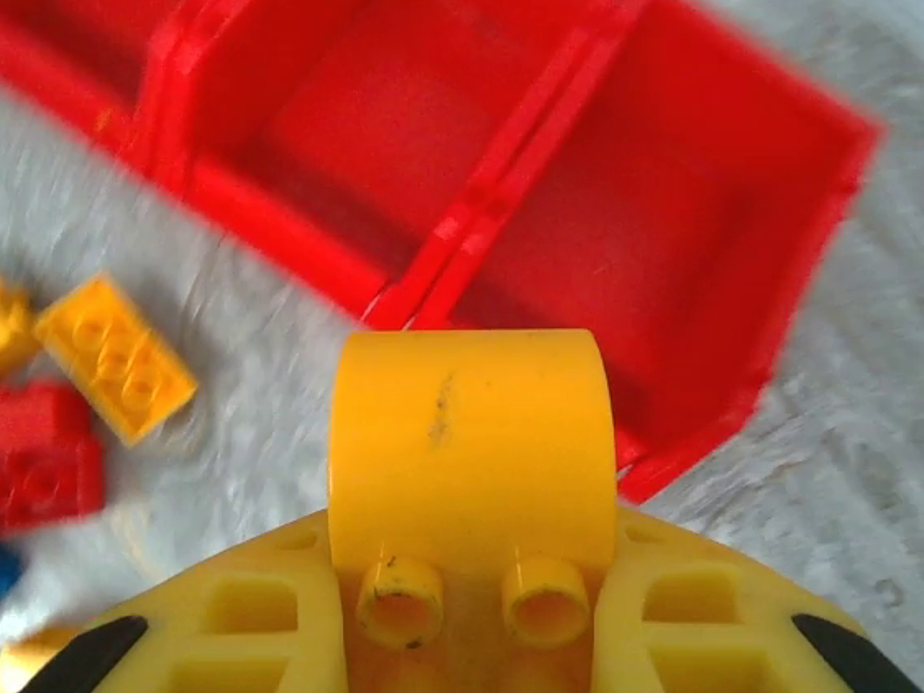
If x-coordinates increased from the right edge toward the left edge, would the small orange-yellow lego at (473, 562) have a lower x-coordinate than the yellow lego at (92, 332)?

yes

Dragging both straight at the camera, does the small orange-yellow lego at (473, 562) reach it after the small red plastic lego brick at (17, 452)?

no

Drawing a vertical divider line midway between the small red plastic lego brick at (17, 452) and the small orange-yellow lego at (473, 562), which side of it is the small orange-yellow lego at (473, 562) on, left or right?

right

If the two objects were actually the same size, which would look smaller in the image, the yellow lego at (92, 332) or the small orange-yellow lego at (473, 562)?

the yellow lego

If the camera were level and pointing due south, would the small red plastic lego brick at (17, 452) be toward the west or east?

east

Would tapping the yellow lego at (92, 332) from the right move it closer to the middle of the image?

no

